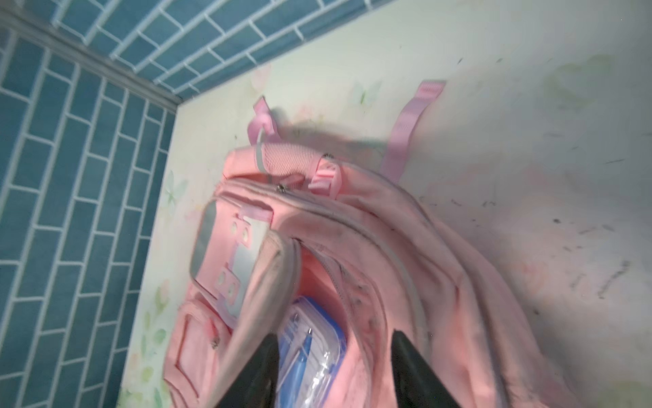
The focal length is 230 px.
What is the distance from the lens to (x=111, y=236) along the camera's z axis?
0.529 m

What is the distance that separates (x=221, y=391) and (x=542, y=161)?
277 mm

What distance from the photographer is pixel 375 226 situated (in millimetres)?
171

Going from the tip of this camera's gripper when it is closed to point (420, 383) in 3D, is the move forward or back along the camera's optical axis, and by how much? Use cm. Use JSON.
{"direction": "back", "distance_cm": 2.7}

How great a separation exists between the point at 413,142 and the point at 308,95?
186 mm

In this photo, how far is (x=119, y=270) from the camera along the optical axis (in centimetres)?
54.1

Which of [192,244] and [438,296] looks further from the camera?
[192,244]

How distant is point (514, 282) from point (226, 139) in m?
0.476

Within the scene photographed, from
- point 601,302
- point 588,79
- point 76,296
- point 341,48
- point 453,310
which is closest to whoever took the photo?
point 453,310

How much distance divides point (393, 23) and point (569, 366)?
1.186 ft

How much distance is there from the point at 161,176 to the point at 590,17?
0.795m

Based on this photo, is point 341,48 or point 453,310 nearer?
point 453,310

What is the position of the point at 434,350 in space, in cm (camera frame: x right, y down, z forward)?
(6.1, 7.6, 13.6)

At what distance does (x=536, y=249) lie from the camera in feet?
0.594

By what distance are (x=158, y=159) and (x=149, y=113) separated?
10.9 centimetres

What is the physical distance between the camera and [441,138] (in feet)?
0.769

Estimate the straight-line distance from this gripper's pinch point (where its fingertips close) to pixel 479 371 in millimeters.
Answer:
94

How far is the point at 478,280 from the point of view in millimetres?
144

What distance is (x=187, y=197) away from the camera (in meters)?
0.486

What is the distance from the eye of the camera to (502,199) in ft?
0.652

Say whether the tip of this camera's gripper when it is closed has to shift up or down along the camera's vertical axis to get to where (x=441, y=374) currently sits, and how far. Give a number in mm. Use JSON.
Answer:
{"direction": "down", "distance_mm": 38}

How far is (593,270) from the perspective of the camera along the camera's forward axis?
0.163 m

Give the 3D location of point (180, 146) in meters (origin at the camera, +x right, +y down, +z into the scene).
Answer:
(-0.359, -0.149, 0.546)

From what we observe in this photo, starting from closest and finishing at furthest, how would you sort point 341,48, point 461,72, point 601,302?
point 601,302 → point 461,72 → point 341,48

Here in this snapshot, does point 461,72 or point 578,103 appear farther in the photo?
point 461,72

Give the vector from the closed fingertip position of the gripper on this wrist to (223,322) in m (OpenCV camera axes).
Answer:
(-0.126, 0.069, 0.174)

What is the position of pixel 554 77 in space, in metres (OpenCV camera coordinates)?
(0.189, -0.109, 0.195)
